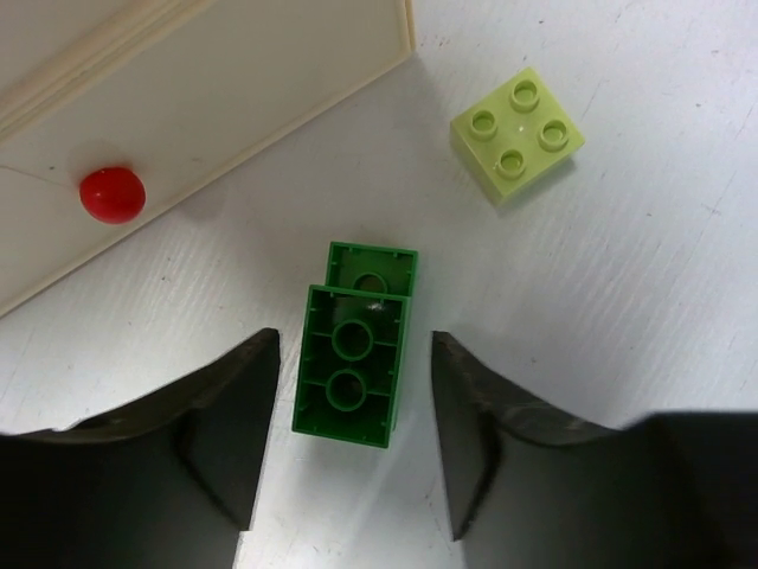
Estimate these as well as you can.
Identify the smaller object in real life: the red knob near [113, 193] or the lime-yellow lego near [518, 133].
the red knob
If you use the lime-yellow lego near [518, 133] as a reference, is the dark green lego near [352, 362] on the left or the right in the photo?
left
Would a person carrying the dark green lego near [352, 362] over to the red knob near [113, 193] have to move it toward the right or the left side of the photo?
left
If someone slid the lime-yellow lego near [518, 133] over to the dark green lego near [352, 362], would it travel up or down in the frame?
down
